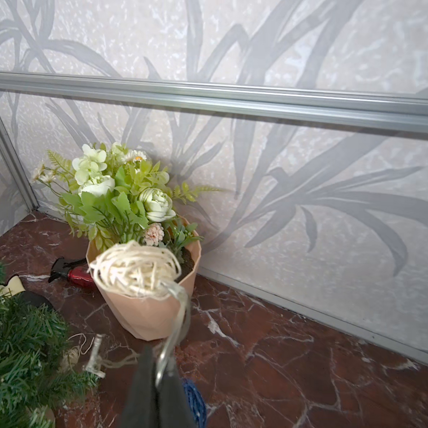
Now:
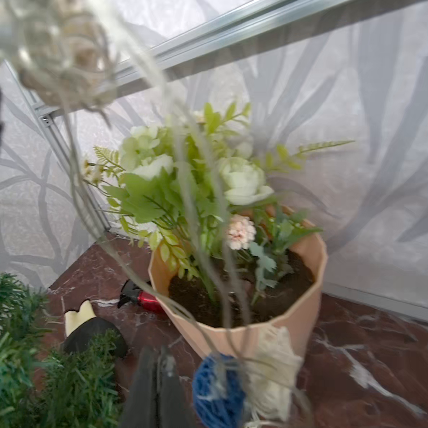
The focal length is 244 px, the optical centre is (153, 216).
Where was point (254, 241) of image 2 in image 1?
[162, 241]
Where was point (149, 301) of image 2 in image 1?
[78, 278]
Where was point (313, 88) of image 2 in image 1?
[210, 146]
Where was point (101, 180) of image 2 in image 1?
[53, 181]
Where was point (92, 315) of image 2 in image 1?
[22, 288]
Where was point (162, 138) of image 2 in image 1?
[108, 163]
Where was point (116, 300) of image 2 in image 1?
[46, 275]
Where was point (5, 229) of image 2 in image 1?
out of view
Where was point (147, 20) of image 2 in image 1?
[104, 53]
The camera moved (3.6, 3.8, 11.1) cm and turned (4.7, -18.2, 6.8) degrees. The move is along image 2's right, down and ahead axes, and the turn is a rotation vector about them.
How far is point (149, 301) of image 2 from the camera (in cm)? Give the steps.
In image 1: (78, 278)
Lens distortion: small, but non-square pixels can throw off triangulation
Depth by eye ≈ 47.1 cm
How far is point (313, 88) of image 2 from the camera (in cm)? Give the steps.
In image 1: (210, 146)
Lens distortion: small, but non-square pixels can throw off triangulation
Depth by eye ≈ 29.0 cm
